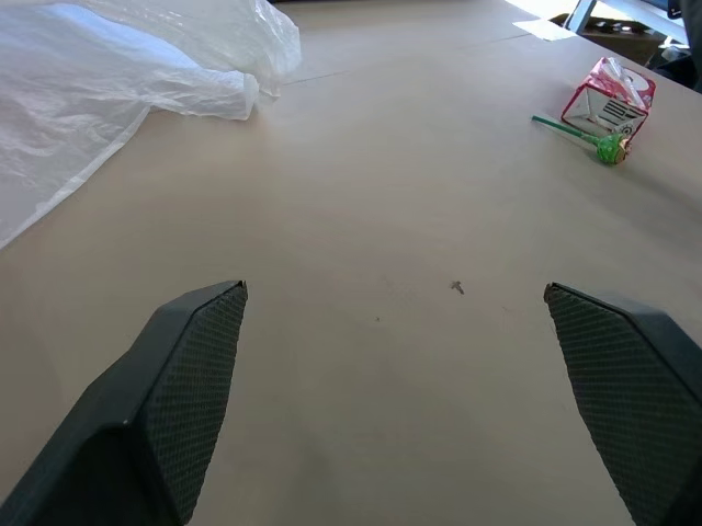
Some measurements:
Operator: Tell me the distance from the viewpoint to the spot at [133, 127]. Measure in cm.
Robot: 24.1 cm
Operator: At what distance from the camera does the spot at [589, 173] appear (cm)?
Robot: 34.6 cm
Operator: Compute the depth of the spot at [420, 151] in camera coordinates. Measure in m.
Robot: 0.308 m
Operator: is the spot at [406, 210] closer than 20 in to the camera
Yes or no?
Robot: yes
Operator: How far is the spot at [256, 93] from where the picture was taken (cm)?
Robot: 29.7 cm
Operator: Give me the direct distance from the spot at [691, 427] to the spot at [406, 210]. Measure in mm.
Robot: 206 mm
